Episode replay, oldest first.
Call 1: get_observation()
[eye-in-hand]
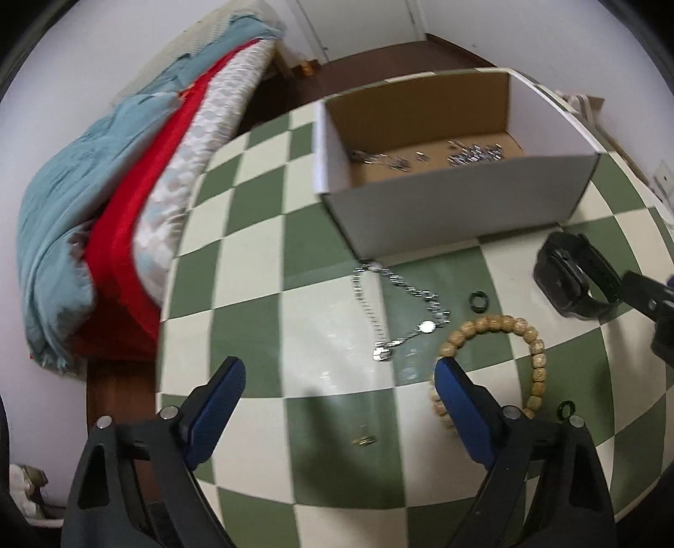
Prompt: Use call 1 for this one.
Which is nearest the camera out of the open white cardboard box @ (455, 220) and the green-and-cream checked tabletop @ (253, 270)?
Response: The open white cardboard box

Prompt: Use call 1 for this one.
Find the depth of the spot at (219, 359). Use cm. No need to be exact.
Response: 19 cm

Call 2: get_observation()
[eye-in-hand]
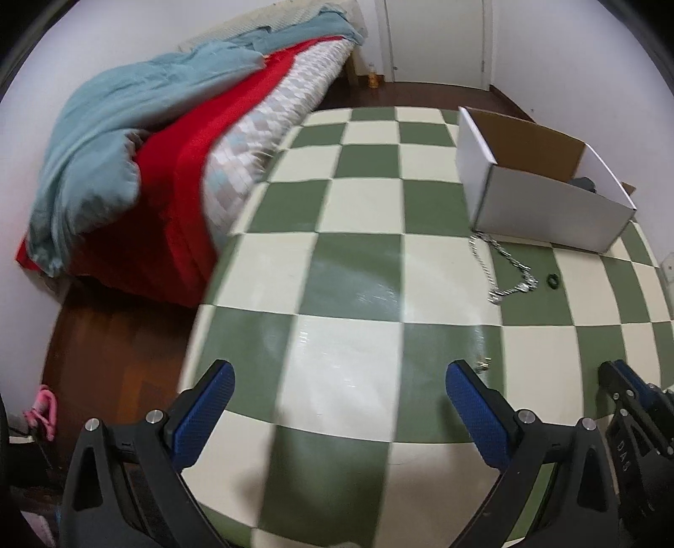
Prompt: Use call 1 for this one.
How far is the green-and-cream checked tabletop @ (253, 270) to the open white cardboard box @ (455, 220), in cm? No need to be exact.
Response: 17 cm

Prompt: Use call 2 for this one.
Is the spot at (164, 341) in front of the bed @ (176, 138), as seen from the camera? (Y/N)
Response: N

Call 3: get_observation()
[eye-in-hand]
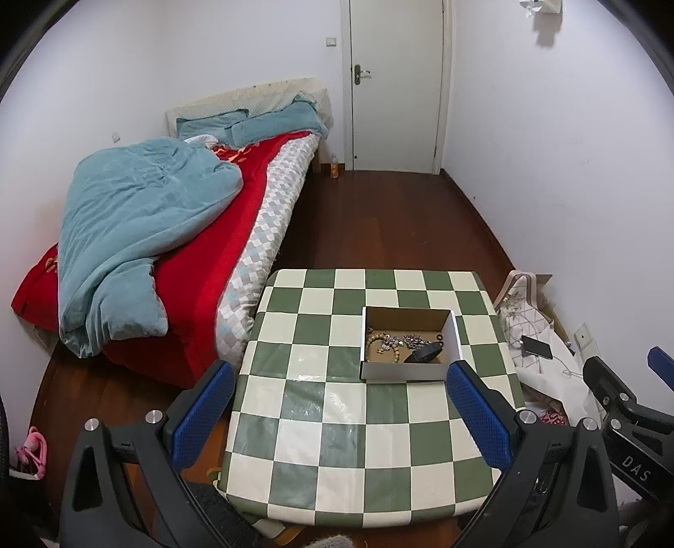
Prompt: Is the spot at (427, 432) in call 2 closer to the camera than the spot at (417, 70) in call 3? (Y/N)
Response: Y

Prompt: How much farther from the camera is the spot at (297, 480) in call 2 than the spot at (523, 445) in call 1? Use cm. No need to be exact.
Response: 8 cm

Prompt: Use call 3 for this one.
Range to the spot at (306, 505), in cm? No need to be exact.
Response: 30 cm

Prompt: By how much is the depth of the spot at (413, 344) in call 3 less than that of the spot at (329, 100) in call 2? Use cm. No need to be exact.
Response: 102 cm

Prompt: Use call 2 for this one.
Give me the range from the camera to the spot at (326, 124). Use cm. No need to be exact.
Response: 35 cm

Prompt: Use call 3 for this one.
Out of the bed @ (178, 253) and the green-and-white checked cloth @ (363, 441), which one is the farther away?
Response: The bed

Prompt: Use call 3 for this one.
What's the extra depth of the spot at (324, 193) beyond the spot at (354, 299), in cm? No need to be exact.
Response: 139 cm

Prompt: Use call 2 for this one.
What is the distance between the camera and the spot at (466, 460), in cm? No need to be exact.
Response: 12 cm

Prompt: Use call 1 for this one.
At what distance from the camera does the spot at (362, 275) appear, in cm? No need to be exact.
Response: 18 cm

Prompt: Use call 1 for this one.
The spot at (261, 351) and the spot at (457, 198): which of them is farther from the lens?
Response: The spot at (261, 351)

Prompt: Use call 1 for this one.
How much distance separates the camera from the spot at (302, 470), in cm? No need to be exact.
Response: 14 cm

